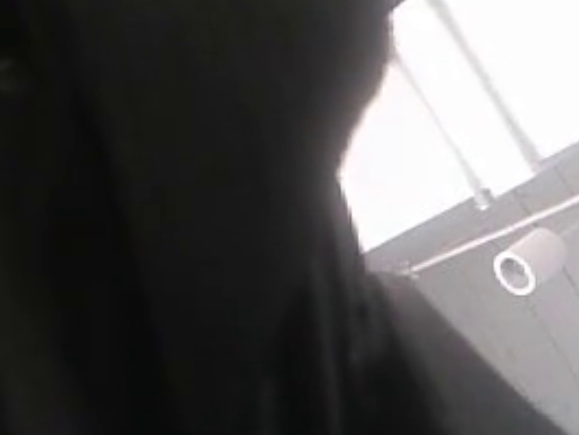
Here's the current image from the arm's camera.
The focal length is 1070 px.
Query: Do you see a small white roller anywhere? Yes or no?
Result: Yes.
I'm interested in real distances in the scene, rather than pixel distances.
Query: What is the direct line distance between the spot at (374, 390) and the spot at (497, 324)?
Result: 4.04 m.
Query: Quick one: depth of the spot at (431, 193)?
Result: 3.35 m.
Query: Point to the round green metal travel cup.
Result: Not in frame.
